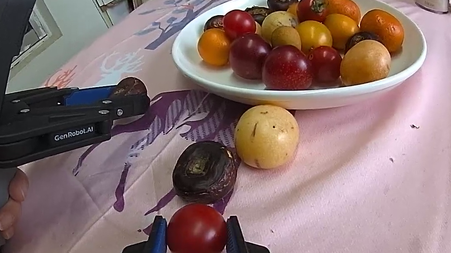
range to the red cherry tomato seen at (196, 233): 11.1 centimetres
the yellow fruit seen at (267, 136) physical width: 4.0 centimetres
